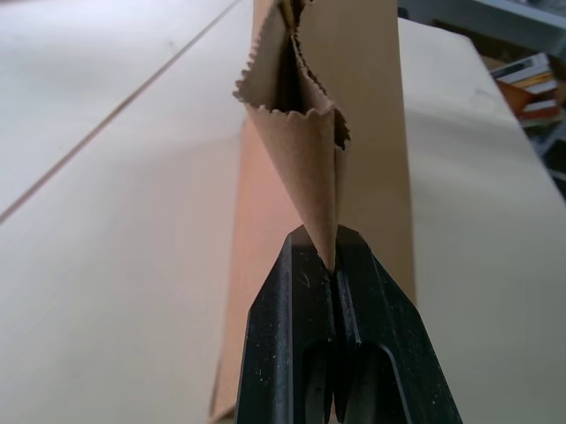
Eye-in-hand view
depth at the point at x=18, y=200: 7.2 in
closest to lens, the point at x=478, y=74 or the point at x=313, y=232: The point at x=313, y=232
line length the point at x=280, y=263 to the point at x=318, y=251: 0.3 in
distance between the point at x=320, y=238 and the point at x=18, y=200: 7.4 in
the point at x=280, y=263 z-depth: 2.7 in
the point at x=325, y=247 observed depth: 2.8 in
